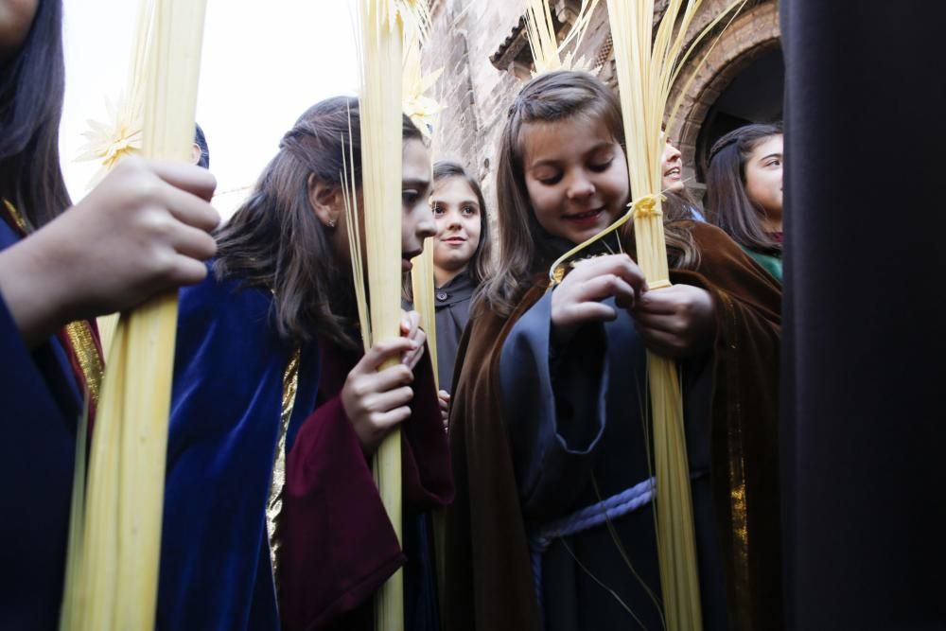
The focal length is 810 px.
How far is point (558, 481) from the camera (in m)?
0.84
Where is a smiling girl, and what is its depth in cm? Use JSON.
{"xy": [457, 255], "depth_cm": 167.4}
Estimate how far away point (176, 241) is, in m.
0.55
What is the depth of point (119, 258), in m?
0.54
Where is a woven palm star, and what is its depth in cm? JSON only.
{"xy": [113, 136], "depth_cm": 96.1}
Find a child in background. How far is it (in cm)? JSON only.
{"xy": [749, 192], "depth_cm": 137.4}
